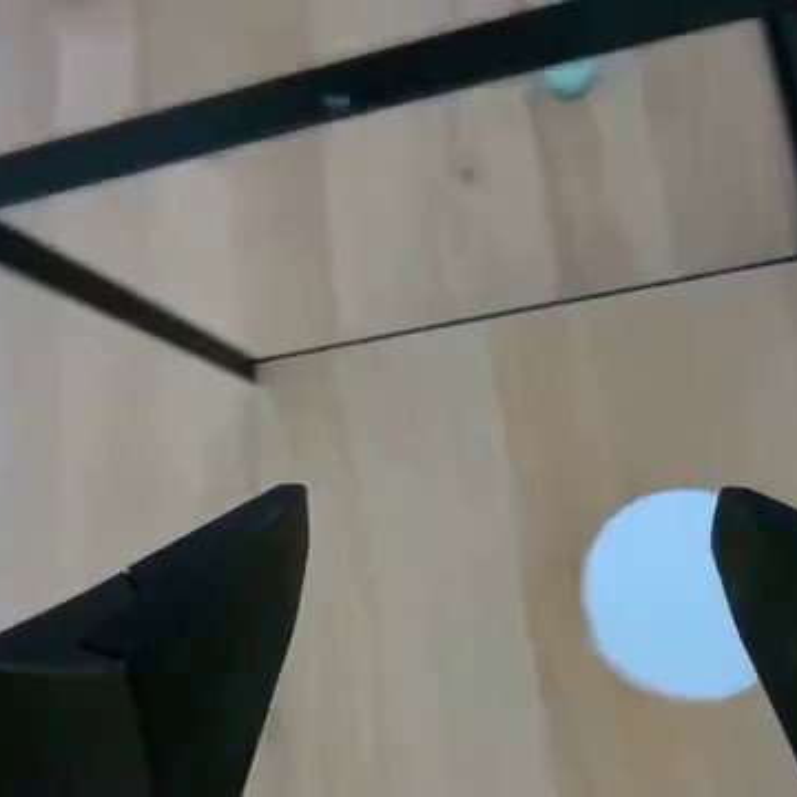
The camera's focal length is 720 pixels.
Along the camera's viewing axis, the white cap seen at (671, 592) is 16 cm out.
In the wrist camera view, aligning the jaws with the white cap seen at (671, 592) takes a move of 4 cm right and 4 cm down.
